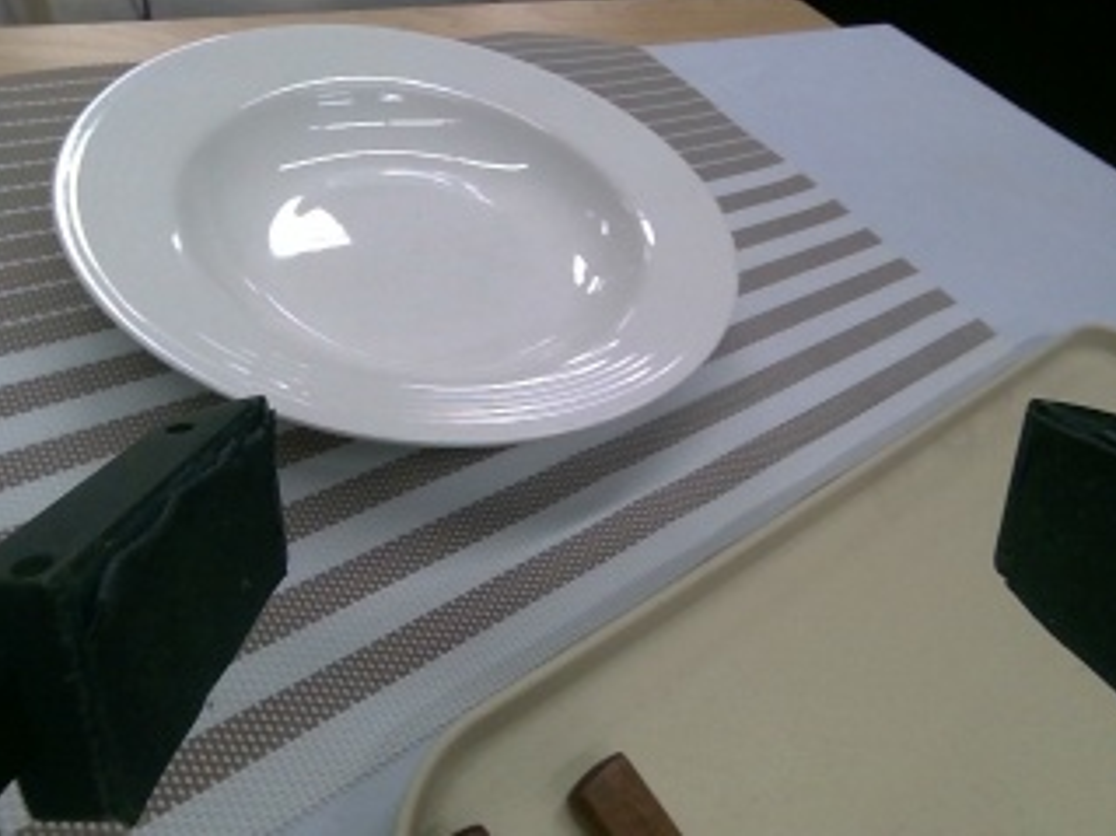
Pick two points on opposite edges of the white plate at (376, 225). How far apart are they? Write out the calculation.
Real size: about 20.4 cm
Edges: (61, 236), (725, 236)
Size in pixels = 725 - 61 = 664 px
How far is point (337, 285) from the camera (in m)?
0.25
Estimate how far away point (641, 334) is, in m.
0.24
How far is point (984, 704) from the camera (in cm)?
21.1
